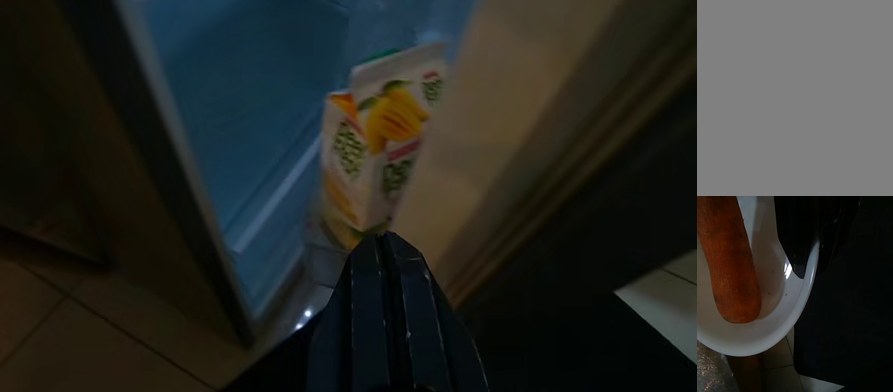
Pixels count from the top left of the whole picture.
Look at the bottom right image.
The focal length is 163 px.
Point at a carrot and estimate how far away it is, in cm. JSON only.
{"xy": [728, 261], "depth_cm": 10.1}
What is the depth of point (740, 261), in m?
0.104
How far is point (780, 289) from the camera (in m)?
0.126
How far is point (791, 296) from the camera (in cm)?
11.3
